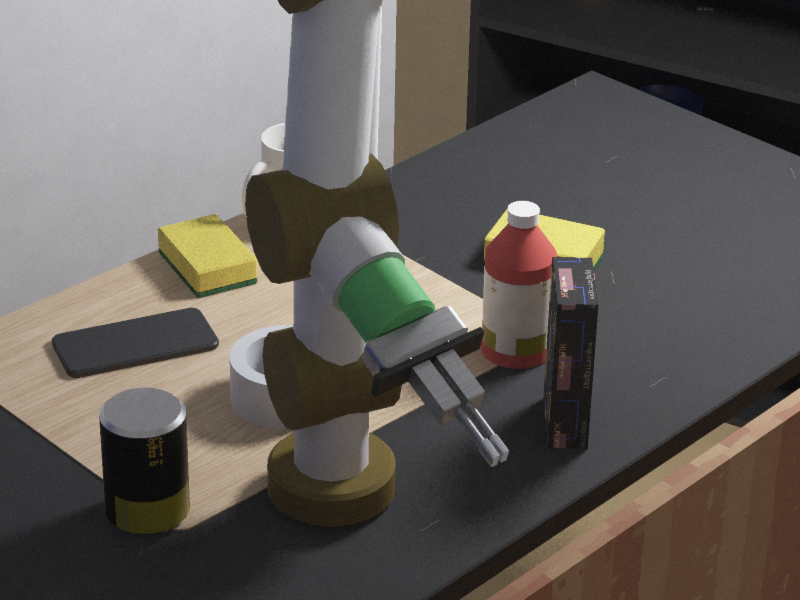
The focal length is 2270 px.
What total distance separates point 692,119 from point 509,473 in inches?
29.36

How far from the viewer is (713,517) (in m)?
1.899

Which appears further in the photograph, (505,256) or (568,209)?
(568,209)

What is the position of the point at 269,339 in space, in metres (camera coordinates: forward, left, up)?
(1.949, 0.112, -0.034)

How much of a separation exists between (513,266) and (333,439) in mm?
291

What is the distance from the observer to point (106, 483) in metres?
1.958

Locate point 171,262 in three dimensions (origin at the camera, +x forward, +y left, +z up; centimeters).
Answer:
(234.8, 23.6, 3.9)

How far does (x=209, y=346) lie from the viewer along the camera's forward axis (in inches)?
87.16

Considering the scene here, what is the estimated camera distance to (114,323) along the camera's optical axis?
7.358ft

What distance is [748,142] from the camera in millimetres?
2613

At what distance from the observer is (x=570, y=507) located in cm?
202.6

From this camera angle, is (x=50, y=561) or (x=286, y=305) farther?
(x=286, y=305)

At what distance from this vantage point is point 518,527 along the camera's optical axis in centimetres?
199.1

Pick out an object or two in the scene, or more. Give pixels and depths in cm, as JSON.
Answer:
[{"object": "sponge", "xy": [207, 255], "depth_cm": 231.3}, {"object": "bottle", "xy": [517, 291], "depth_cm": 215.5}]

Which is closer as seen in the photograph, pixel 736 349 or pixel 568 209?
pixel 736 349

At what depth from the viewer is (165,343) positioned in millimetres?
2214

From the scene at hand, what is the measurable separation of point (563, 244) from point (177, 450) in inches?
22.46

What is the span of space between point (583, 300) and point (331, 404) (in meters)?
0.255
